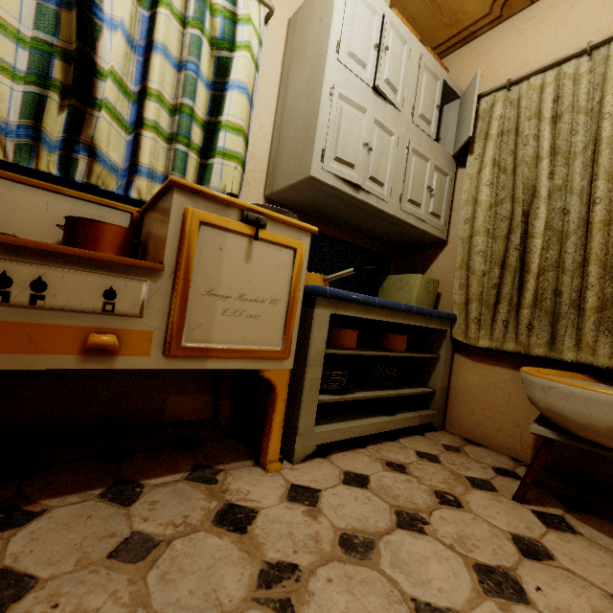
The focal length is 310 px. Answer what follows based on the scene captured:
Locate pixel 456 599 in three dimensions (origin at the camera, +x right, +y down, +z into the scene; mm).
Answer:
(392, 764, 801)

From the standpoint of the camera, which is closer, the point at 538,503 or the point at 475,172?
the point at 538,503

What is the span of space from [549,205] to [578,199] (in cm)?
15

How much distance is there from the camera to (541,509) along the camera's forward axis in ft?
4.25

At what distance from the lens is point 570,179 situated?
1711 mm

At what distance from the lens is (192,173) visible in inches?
61.9

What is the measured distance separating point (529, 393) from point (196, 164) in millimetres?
1927

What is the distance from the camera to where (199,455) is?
1.34 meters

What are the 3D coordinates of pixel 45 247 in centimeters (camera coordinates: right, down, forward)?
(-68, -15, 80)

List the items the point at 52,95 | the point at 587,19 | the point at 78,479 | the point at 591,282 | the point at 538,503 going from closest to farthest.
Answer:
the point at 78,479
the point at 52,95
the point at 538,503
the point at 591,282
the point at 587,19

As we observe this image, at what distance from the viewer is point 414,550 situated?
0.95 m

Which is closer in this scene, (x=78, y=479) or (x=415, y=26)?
(x=78, y=479)

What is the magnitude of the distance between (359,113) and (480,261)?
3.94ft

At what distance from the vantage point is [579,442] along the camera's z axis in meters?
1.20

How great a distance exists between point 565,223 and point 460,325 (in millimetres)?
798

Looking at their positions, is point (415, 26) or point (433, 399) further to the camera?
point (415, 26)

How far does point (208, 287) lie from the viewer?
108cm

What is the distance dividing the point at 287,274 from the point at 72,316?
0.73 m

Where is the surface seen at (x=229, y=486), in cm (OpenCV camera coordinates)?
(-29, 67, 115)

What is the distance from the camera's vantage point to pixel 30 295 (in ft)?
2.60

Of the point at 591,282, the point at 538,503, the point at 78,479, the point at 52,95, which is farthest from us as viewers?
the point at 591,282

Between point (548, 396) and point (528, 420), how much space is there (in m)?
0.72

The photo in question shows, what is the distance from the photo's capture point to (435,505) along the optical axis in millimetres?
1215
